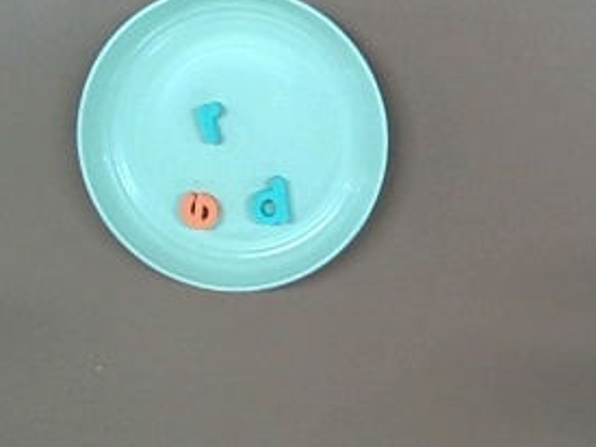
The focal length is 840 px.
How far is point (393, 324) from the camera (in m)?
0.58
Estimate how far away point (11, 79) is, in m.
0.55
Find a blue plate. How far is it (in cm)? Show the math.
Position in the image: (232, 133)
Edges: (79, 137), (386, 137)
Size in the image = 386 - 79 = 307 px
Real size ~ 19.8 cm
Depth = focal length * real size / size in the image = 840 * 19.8 / 307 = 54.2 cm
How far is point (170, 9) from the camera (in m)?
0.53
